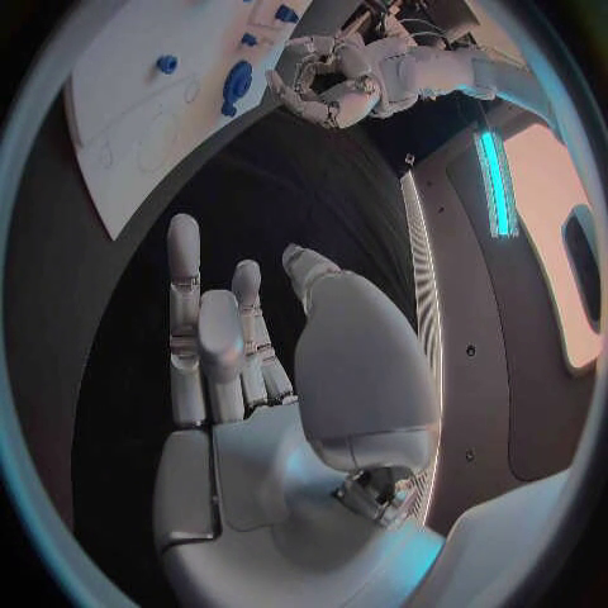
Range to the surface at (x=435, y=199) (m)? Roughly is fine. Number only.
1.86
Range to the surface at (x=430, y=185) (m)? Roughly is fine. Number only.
1.99
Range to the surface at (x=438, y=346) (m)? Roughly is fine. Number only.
1.39
